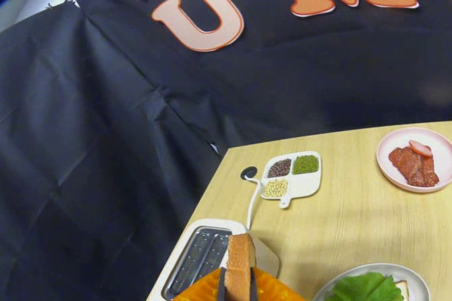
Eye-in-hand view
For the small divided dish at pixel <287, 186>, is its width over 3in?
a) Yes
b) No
a
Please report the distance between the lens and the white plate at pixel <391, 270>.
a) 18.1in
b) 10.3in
b
